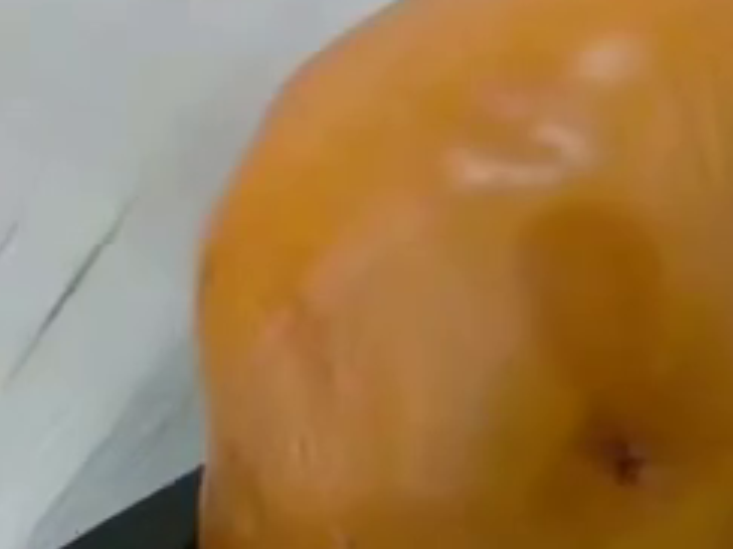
[request] How far away from the viewer does the spot at x=7, y=52 sit? Measure in mm. Leave out the unit.
[reply] 118
[request] Order the spot at x=294, y=104 and the spot at x=28, y=152 by distance to the camera: which is closest?
[reply] spot at x=294, y=104
[request] What's the distance to the spot at x=52, y=188 from the camera position? Measure in mm. Leave out the unit.
[reply] 121
[request] Find the depth of the spot at x=444, y=511. Measure in mm. Leave out the unit.
[reply] 61
[request] Less than 100 millimeters between the lens and the spot at x=650, y=22? Write 1 for yes and 0 for no.
[reply] 1
[request] Camera-to-spot at x=260, y=167 range? Measure in mm. Leave out the unit.
[reply] 71
[request] What's the spatial distance between the spot at x=294, y=104 and the spot at x=52, y=188? Measure in mm. Leave out the unit.
[reply] 59
